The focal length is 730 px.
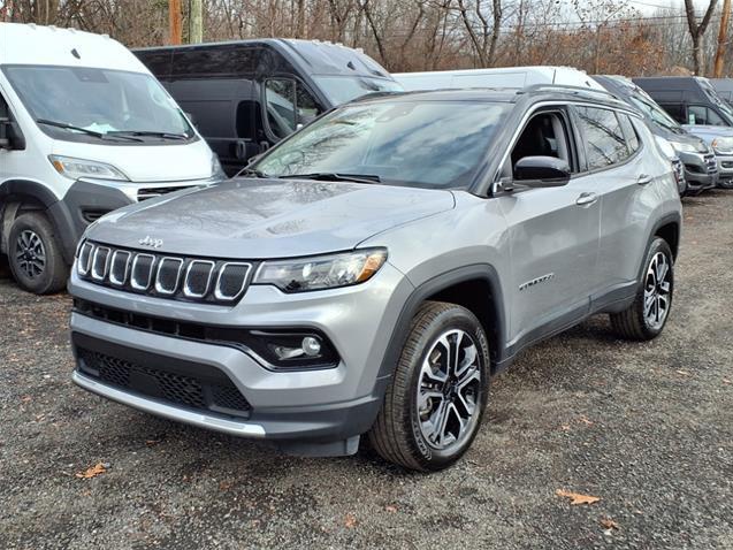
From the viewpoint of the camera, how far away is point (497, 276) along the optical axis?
3.49 metres

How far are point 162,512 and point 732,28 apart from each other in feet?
131

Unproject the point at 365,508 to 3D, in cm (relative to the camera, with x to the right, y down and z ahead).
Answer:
(0, 97, 304)

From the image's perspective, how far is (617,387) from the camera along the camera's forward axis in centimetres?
441

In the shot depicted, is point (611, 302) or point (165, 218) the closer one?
point (165, 218)

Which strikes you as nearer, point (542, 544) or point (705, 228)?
point (542, 544)

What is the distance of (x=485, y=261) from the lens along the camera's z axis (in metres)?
3.40

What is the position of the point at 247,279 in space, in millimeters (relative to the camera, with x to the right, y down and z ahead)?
(-449, 15, 2772)

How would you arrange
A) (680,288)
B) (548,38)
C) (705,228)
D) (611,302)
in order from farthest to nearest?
(548,38) → (705,228) → (680,288) → (611,302)

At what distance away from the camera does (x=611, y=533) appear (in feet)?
9.46

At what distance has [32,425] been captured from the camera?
3.78m

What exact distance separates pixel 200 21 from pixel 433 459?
34.2ft

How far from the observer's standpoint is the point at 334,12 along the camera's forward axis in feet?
77.9

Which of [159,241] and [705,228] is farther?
[705,228]

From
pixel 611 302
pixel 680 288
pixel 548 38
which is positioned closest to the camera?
pixel 611 302

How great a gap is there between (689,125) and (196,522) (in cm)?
1528

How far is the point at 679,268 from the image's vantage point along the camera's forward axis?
26.3 feet

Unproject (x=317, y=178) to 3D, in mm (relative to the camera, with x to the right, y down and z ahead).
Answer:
(-263, -511, 3891)

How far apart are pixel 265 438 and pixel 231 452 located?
781 mm

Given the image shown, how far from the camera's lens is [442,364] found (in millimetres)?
3260

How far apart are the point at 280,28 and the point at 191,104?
12.5 metres

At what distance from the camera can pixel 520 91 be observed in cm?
414

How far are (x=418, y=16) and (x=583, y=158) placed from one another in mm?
22027
